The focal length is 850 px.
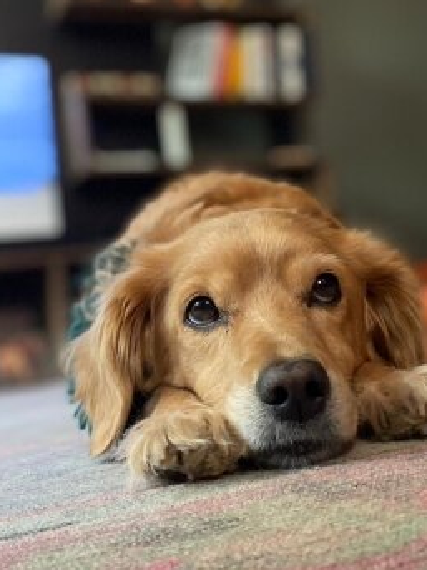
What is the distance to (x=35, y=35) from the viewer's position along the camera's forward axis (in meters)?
4.18

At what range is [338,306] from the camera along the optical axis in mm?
1288

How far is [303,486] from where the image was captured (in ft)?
2.92

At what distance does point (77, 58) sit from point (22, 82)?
391 millimetres

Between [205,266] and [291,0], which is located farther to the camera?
[291,0]

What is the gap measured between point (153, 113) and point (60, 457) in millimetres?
3185

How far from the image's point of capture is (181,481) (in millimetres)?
1023

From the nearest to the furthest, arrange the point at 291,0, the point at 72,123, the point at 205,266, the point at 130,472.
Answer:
1. the point at 130,472
2. the point at 205,266
3. the point at 72,123
4. the point at 291,0

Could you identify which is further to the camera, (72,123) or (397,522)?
(72,123)

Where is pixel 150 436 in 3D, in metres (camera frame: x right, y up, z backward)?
(-0.08, -0.18, -1.05)

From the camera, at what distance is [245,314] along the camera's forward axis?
3.99 ft

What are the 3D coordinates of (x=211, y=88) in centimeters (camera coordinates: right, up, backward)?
(-1, 97, -421)

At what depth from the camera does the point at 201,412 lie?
108 centimetres

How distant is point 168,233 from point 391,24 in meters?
4.04

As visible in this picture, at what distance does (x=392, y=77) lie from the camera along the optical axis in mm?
5150

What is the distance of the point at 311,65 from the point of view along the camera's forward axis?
431 centimetres

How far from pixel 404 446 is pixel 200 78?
11.2 ft

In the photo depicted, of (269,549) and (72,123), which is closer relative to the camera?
(269,549)

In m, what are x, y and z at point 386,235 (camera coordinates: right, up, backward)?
(1.04, 0.30, -5.07)

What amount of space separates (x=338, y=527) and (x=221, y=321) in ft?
1.86

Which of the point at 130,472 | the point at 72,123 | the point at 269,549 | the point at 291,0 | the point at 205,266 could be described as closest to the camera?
the point at 269,549

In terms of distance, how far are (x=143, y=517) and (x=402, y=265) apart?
0.78 m

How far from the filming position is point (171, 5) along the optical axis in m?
4.12
